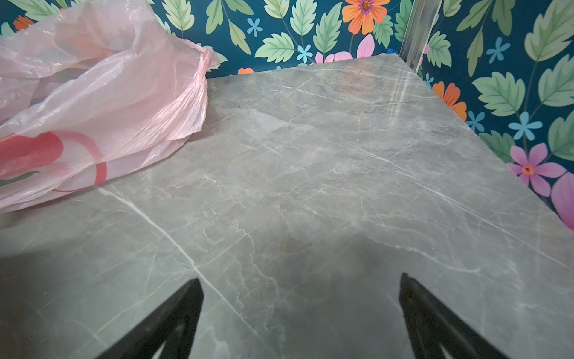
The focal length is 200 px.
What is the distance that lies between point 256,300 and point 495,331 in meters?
0.17

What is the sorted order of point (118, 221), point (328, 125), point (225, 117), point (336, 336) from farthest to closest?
point (225, 117) → point (328, 125) → point (118, 221) → point (336, 336)

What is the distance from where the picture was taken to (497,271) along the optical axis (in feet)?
0.51

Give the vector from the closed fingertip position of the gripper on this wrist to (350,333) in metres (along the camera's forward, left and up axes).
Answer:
(0.045, -0.036, -0.053)

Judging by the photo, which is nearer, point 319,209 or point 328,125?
point 319,209

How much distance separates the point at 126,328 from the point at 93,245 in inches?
3.64

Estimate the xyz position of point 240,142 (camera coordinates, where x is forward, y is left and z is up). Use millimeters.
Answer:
(267, 78, 39)

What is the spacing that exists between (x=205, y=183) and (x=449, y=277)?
244 millimetres

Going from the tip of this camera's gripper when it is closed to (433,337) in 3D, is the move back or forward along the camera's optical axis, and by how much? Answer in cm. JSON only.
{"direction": "back", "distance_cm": 2.3}

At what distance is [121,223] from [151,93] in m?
0.13

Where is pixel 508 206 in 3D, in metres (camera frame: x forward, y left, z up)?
(0.186, -0.193, -0.029)

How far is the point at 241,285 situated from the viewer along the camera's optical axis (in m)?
0.16

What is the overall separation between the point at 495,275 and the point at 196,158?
0.31m

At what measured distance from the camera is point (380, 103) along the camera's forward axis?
297 mm

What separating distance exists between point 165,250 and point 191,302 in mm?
128

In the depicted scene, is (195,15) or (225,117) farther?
(195,15)

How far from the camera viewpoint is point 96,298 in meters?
0.16

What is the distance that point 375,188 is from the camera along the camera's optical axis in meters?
0.21

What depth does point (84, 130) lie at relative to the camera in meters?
0.19

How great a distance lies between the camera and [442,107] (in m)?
0.28

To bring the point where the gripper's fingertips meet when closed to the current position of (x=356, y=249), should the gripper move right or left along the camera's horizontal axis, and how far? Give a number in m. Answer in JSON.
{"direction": "right", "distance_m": 0.049}

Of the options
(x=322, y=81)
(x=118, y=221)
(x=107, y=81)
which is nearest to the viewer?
(x=107, y=81)

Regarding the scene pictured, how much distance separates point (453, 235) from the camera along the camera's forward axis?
17.5 centimetres

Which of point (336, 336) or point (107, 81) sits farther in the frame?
point (107, 81)

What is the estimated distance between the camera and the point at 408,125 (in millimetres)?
264

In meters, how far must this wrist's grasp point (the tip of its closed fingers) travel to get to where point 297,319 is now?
0.07

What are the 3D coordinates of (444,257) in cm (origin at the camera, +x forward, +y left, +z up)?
(16.4, -11.7, -6.4)
